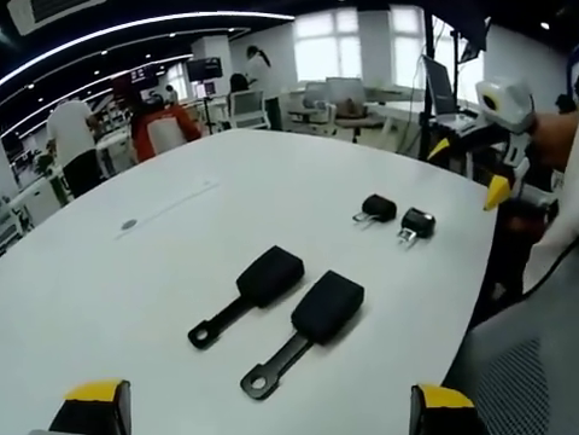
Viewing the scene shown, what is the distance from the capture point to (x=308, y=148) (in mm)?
741

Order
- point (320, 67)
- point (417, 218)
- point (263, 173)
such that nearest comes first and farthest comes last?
1. point (417, 218)
2. point (263, 173)
3. point (320, 67)

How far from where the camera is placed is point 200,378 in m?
0.19

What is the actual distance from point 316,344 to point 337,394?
5.5 cm

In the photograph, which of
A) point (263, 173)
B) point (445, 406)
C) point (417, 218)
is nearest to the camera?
point (445, 406)

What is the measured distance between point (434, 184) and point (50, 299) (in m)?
0.80

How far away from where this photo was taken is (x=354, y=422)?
0.15 meters

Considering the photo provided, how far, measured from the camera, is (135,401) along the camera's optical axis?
162 mm

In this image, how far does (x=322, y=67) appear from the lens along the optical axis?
4.32 meters

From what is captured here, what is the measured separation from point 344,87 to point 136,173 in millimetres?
3191

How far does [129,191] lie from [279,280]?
56.0cm

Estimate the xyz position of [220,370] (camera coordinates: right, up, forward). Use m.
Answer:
(-0.063, -0.140, 0.199)

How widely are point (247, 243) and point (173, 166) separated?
518 mm

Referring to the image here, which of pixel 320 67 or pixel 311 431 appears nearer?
pixel 311 431

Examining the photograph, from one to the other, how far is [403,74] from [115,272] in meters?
4.68

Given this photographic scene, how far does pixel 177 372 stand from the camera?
19.4cm

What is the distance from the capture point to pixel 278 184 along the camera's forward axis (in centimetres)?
52.9

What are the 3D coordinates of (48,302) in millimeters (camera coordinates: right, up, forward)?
(-396, -118, 263)

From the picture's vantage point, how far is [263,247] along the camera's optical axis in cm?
35.4

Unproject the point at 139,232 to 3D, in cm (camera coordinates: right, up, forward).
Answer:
(-27.3, -1.9, 41.1)

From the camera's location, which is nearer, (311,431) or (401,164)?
(311,431)

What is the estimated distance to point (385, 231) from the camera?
0.37 meters

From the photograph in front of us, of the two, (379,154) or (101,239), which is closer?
(101,239)
